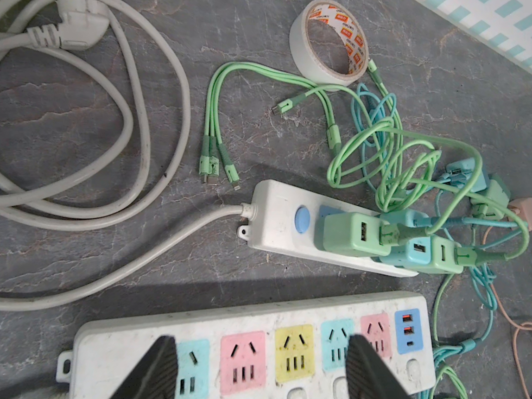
In the pointing direction, the distance still to close between the jaws and the short power strip at (x=261, y=380) is 6.9 cm.
Aiming the end effector at the short power strip at (x=261, y=380) requires, in the camera image, a move down.
